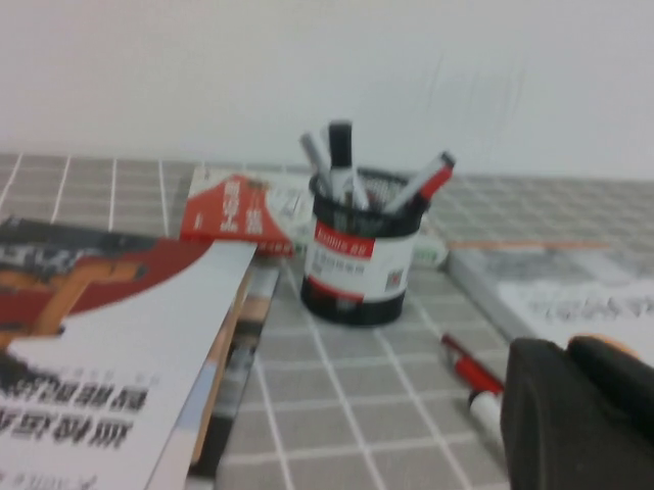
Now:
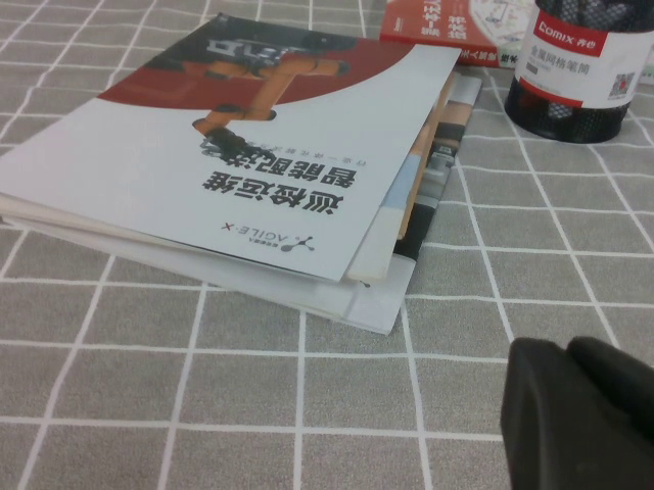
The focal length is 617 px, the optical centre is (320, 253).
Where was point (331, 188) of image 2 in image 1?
[121, 414]
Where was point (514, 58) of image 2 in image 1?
[306, 250]
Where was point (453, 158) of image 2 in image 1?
[252, 357]
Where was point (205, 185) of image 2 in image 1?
out of view
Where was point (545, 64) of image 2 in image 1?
[326, 266]
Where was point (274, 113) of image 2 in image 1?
[63, 328]
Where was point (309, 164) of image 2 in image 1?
[97, 387]
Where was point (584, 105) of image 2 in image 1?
[365, 298]
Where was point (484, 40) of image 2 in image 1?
[279, 233]
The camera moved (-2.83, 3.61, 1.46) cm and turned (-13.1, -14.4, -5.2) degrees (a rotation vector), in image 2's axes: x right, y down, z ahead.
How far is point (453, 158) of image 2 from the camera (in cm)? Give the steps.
Same point in image 1: (252, 357)
Lens distortion: small
With the camera's turn undone = (252, 357) rotated by (13.1, 14.4, 5.2) degrees = (406, 215)
Disparity in y = 215 - 158 = 57 px
Pixels from centre = 215 - 253 = -38 px
Depth = (focal length * move down - pixels from centre * move ahead) / disparity = (617 * 3.61 - (-38) * 1.46) / 57 = (2227.37 - (-55.48)) / 57 = 2282.85 / 57 = 40.0 cm
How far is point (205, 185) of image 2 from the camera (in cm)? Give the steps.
Same point in image 1: out of view, so can't triangulate
Estimated depth: about 35.0 cm
